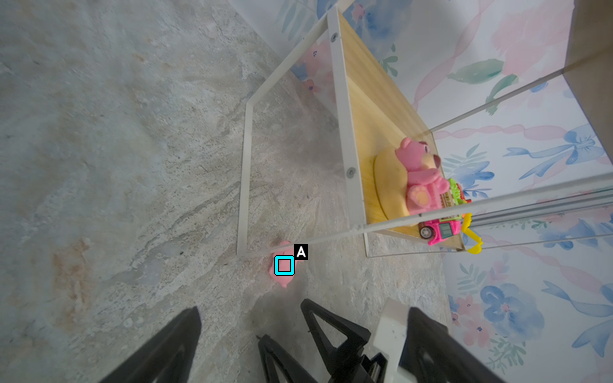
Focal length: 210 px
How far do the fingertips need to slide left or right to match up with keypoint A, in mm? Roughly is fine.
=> Left by 18 mm.
